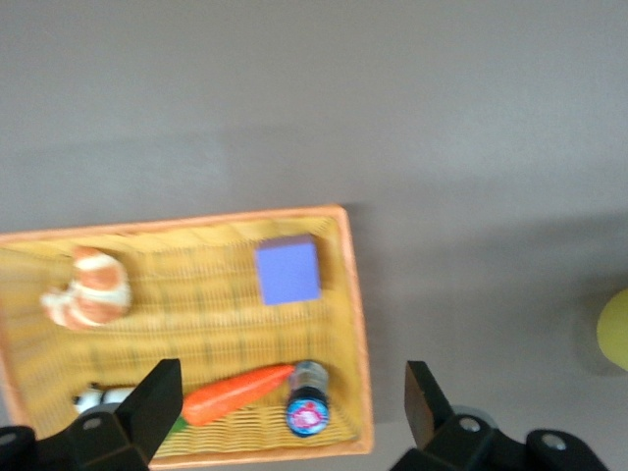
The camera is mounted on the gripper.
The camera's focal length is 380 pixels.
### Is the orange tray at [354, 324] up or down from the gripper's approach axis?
down

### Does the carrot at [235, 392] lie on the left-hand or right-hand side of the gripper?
left

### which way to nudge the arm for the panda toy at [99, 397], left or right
left

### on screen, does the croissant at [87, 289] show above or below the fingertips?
above

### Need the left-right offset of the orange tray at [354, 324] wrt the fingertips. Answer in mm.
49 mm to the right

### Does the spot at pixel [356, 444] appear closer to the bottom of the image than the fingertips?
yes

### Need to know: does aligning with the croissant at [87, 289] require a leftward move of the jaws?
yes

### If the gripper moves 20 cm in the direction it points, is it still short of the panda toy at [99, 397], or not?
yes

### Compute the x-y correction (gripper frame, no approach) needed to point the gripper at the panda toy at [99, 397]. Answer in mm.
251 mm to the left, then 152 mm down

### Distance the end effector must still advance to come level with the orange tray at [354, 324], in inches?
9 in

